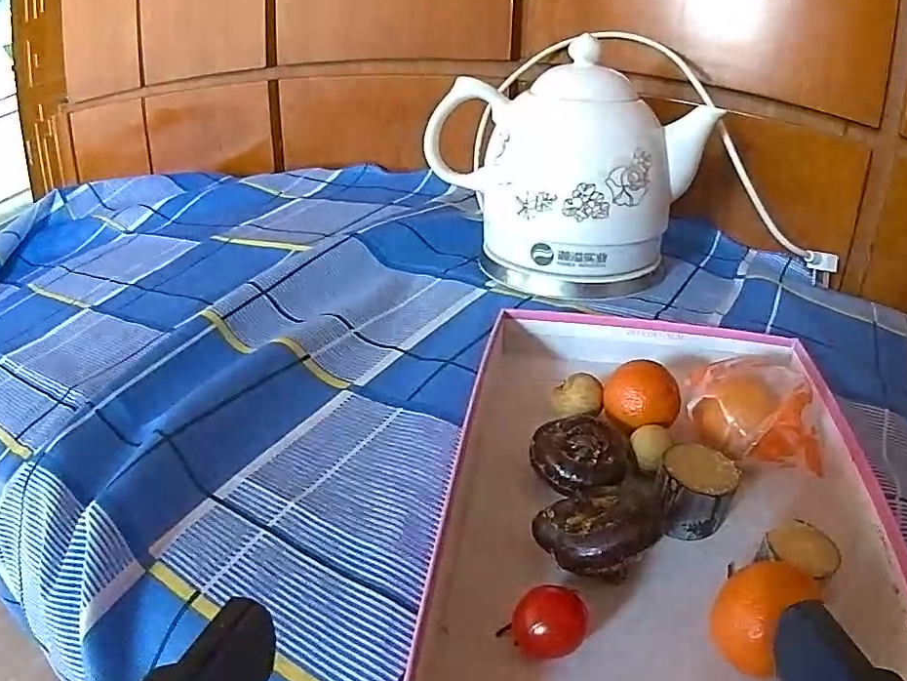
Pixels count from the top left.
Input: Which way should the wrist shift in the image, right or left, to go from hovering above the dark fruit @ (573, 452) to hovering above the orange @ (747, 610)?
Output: right
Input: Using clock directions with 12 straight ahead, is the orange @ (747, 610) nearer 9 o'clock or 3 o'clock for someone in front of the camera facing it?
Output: 9 o'clock
